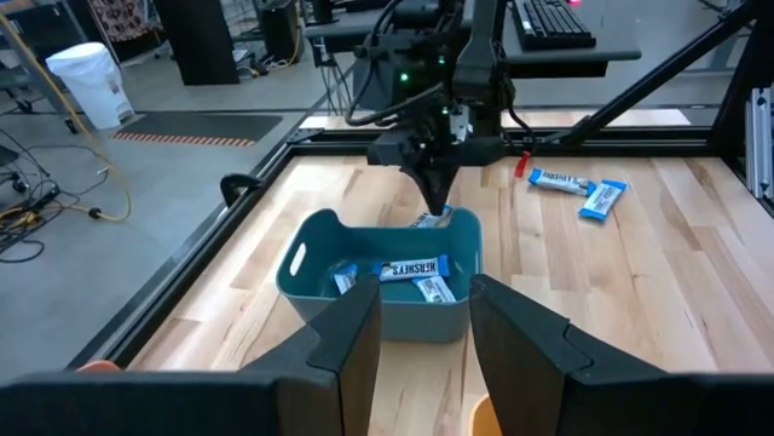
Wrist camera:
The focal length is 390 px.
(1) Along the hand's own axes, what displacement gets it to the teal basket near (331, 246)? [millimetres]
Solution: Left: 84mm / down: 140mm / forward: 351mm
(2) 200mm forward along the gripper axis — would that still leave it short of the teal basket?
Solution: Yes
